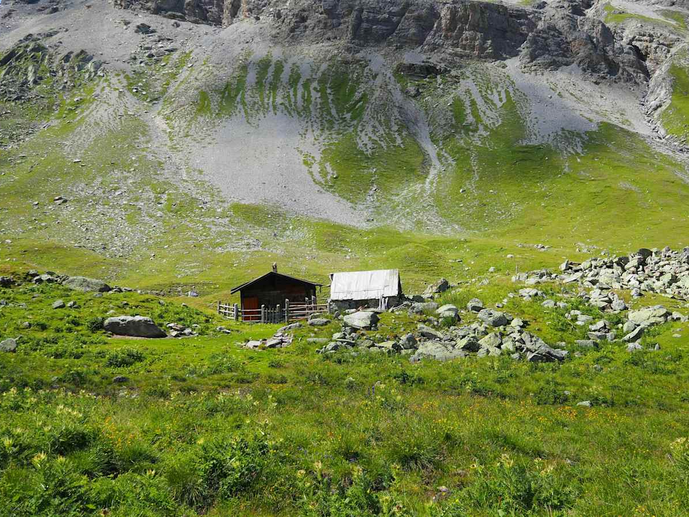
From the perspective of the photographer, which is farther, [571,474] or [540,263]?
[540,263]

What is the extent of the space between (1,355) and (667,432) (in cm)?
2997

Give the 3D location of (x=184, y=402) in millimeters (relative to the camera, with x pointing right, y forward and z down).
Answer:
(-5505, 14958, 5007)

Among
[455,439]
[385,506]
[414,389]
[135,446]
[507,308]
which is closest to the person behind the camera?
[385,506]

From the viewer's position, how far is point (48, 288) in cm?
3648

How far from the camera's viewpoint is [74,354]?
24604 mm

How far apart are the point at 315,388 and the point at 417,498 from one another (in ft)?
35.5

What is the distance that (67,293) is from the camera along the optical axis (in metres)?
36.5

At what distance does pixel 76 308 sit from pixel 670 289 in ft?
153

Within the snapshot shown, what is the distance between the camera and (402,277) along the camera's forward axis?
66.4 meters

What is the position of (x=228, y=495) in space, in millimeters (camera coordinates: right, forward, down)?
(-2202, 8227, 4541)

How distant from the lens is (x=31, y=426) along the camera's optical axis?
398 inches

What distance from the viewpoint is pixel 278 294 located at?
48.9m

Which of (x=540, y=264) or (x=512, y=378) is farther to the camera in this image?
(x=540, y=264)

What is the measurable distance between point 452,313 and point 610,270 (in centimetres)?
1956

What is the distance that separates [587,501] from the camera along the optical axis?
7604 millimetres

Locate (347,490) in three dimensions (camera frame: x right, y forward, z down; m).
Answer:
(0.07, 7.95, 4.36)

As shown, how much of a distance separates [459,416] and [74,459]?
409 inches

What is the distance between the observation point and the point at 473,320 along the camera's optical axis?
29701 mm

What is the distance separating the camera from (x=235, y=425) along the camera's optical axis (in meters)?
12.1

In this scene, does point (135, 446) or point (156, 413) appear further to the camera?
point (156, 413)

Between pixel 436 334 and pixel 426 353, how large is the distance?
10.6ft

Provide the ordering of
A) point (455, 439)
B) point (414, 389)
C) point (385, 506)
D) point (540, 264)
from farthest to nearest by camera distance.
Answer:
point (540, 264)
point (414, 389)
point (455, 439)
point (385, 506)
